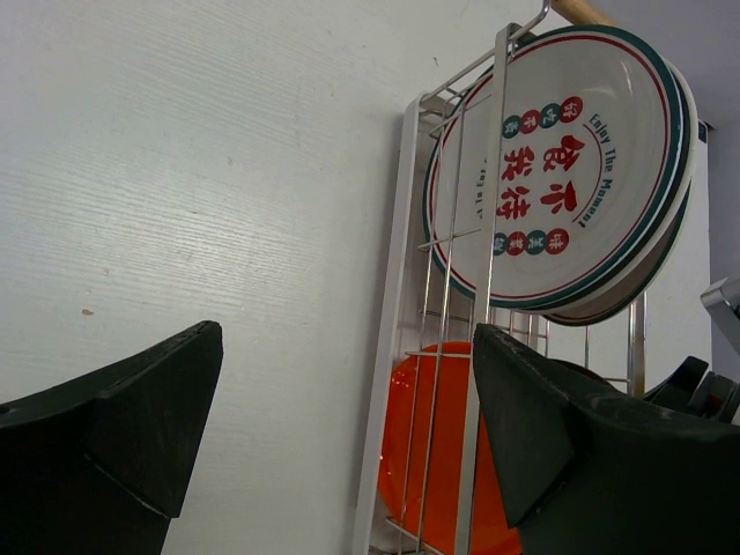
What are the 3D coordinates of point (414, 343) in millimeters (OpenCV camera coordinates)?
(49, 57, 422)

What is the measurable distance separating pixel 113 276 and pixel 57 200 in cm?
6.1

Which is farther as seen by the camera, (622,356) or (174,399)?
(622,356)

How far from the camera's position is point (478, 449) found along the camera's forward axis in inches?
10.72

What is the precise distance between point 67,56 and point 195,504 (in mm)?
327

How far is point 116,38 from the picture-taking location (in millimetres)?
327

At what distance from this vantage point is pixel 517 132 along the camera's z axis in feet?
1.151

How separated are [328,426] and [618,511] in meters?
0.332

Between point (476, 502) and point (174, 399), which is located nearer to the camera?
point (174, 399)

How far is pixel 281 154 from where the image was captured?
1.253ft

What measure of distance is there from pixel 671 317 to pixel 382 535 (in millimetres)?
539

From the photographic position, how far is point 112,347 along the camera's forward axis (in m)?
0.307

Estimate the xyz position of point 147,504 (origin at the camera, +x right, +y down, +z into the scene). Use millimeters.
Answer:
(-48, 50, 100)

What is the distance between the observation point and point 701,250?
2.366 feet

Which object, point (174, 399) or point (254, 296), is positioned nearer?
point (174, 399)

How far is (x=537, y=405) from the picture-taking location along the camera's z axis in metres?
0.094

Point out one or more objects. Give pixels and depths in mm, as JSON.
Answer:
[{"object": "orange plate", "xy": [434, 451], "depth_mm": 328}]

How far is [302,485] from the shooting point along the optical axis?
1.190 feet
